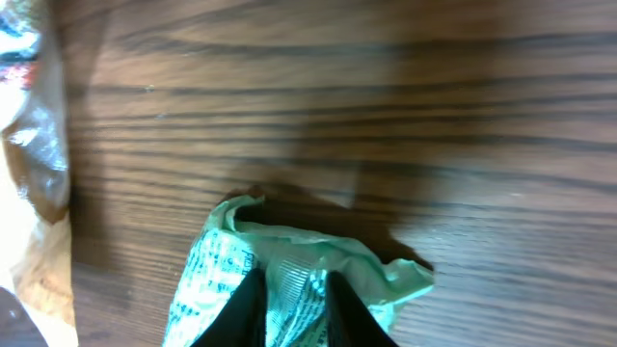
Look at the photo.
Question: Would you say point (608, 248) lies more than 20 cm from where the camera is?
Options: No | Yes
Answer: No

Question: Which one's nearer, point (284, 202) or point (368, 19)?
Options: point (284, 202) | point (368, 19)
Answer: point (368, 19)

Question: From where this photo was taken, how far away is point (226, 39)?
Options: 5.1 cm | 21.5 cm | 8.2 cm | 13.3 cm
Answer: 8.2 cm

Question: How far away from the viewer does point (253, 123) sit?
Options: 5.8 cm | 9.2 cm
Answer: 9.2 cm

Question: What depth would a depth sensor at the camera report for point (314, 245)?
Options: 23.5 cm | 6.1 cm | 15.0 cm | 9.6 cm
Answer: 9.6 cm

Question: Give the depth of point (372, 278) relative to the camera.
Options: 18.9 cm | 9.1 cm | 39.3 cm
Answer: 9.1 cm

